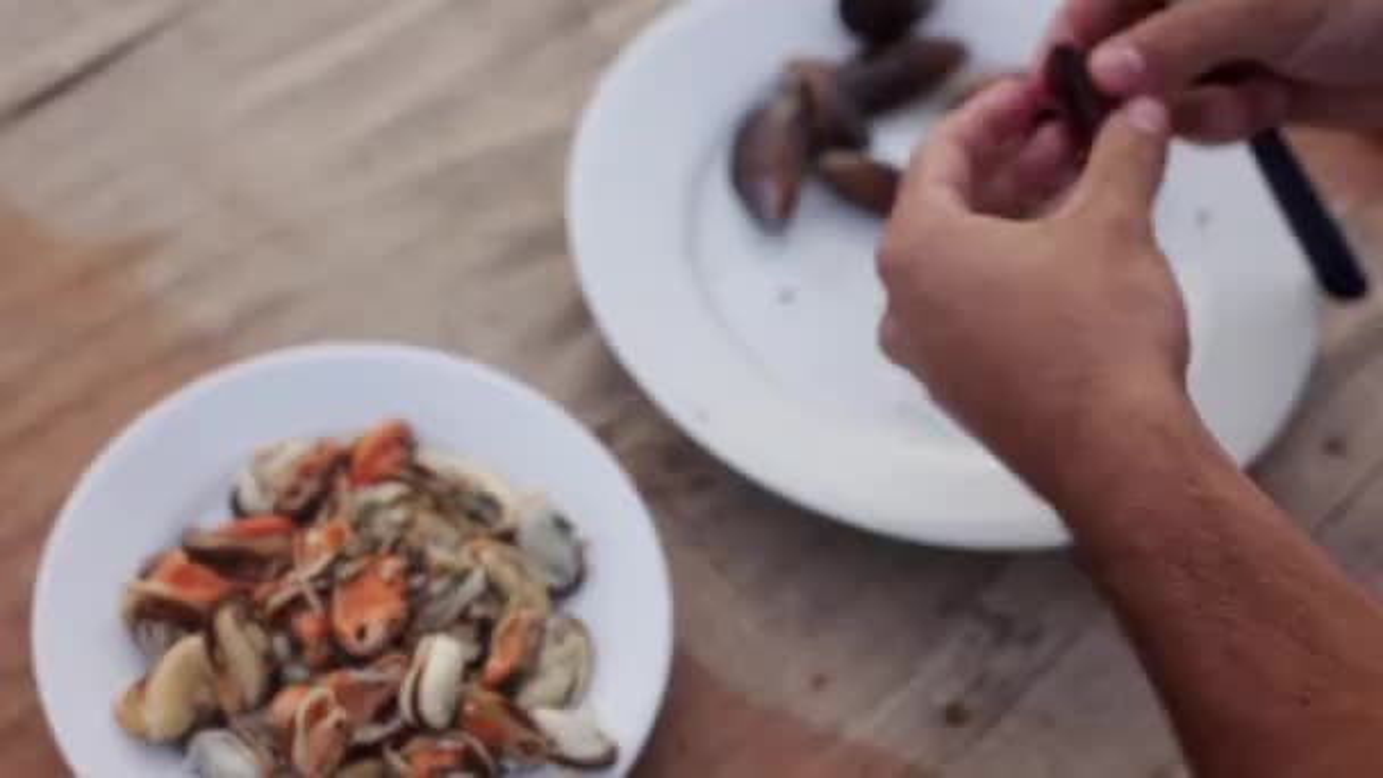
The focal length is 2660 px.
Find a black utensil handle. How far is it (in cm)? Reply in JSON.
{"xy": [1309, 219], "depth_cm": 99.8}
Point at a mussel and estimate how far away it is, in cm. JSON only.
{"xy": [860, 180], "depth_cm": 102.8}
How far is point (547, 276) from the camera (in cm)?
102.2
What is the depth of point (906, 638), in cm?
93.4
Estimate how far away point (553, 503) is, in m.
0.913
